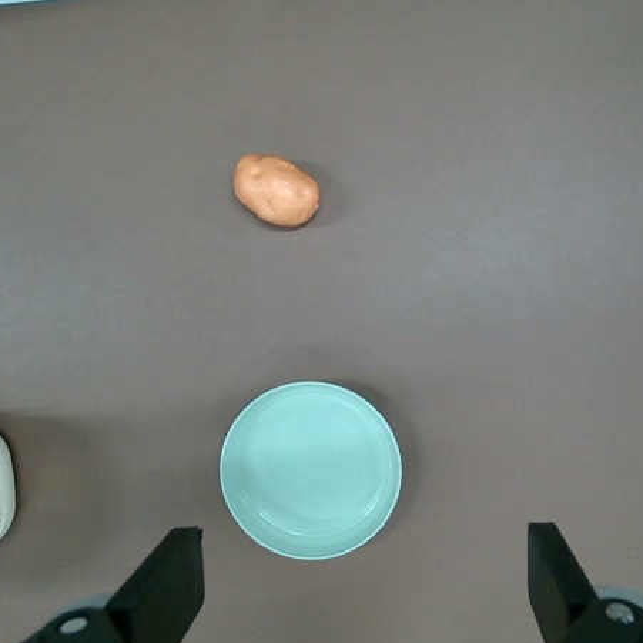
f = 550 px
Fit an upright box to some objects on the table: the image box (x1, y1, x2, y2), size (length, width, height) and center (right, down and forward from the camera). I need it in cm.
- turquoise plate: [220, 382, 402, 560], [19.4, 19.3, 2.2], [-1.0, 16.6, 62.1] cm

